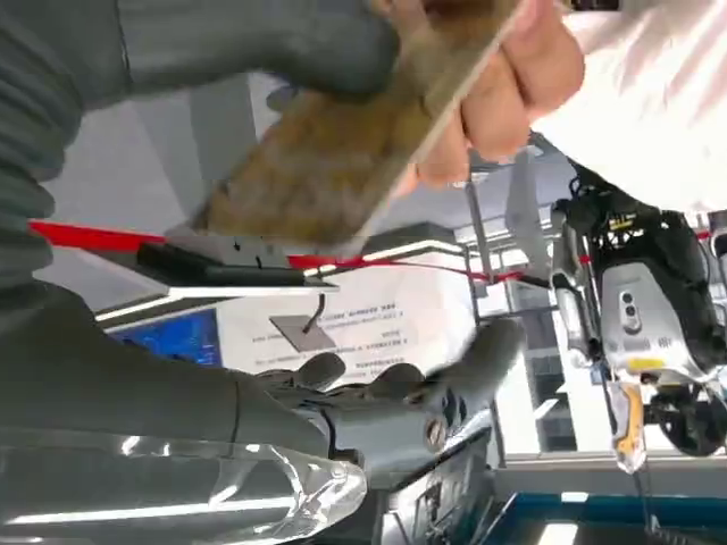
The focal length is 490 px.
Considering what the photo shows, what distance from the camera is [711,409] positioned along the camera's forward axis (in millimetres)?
1538

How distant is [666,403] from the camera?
1597 millimetres

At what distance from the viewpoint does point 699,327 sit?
1.473 metres

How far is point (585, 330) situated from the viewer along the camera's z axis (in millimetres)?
1810

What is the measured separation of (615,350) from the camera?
1618mm

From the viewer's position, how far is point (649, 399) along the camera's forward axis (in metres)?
1.598
